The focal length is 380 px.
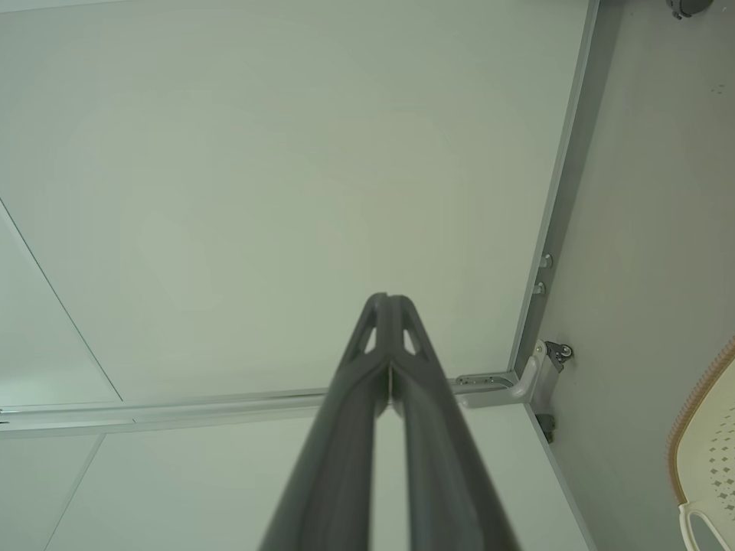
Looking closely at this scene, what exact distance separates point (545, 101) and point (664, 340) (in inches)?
19.18

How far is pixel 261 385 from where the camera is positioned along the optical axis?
3.618ft

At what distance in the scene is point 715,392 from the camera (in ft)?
1.246

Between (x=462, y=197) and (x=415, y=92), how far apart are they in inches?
9.42

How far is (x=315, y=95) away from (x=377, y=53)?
0.133m

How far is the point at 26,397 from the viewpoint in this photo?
1.062 metres

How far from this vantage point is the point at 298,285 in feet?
3.018

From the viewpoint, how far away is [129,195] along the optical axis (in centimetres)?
77.9

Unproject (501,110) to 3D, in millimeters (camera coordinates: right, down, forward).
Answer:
(262, -322, 721)

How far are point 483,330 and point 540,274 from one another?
0.724 ft

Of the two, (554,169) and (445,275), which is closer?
(554,169)

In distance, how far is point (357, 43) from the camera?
652mm

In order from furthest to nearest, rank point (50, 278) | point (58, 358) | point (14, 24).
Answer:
point (58, 358) → point (50, 278) → point (14, 24)

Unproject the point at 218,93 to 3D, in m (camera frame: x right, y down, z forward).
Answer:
(-0.271, -0.332, 0.686)

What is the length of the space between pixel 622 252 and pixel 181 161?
0.875 metres

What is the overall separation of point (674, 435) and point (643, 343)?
29.7cm

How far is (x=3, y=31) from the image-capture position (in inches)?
24.12

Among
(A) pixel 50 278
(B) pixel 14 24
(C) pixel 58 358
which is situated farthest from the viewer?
(C) pixel 58 358

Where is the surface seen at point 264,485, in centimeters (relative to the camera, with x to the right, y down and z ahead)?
(-23.5, 48.1, 86.1)

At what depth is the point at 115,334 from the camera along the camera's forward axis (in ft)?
3.195

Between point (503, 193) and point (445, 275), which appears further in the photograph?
point (445, 275)

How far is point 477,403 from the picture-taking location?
3.263 ft
